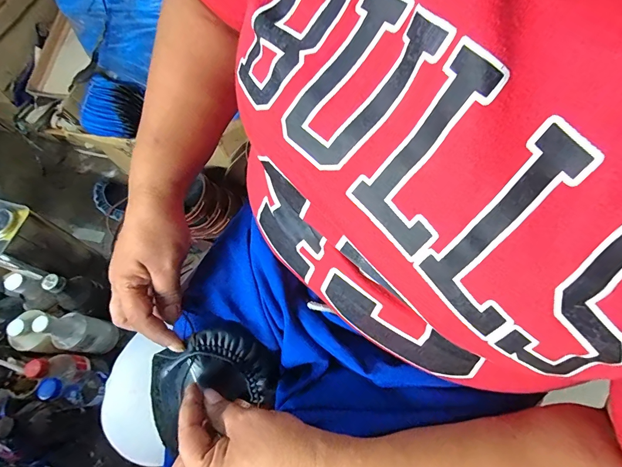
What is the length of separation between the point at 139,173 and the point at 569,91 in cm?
29.4

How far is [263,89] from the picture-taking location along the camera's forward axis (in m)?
0.193

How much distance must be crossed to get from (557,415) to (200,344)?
268 mm

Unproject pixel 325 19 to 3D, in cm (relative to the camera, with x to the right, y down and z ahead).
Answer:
(0.7, -10.2, 16.8)

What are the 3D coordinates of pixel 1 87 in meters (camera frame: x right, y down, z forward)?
(-0.722, -0.341, 0.827)

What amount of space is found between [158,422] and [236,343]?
0.319 ft

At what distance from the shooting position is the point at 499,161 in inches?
5.47

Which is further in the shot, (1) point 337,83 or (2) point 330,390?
(2) point 330,390

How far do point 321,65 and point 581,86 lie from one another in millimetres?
106

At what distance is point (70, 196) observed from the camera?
0.942 metres

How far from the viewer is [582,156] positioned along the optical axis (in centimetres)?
12.9

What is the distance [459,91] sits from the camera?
0.445 ft

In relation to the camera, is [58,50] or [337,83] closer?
[337,83]

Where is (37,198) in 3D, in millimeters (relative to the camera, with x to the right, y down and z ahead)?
(-717, -91, 929)

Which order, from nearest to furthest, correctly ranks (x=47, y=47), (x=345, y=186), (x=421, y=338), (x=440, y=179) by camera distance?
(x=440, y=179)
(x=345, y=186)
(x=421, y=338)
(x=47, y=47)

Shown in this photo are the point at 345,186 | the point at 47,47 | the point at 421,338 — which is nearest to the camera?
the point at 345,186

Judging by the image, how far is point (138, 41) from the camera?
648 millimetres

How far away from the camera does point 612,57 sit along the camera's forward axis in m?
0.115

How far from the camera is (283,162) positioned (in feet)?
0.652

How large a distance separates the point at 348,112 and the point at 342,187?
36 mm

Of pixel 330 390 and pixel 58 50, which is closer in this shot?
pixel 330 390

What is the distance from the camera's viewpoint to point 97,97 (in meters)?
0.728

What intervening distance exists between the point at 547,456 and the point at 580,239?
0.468ft
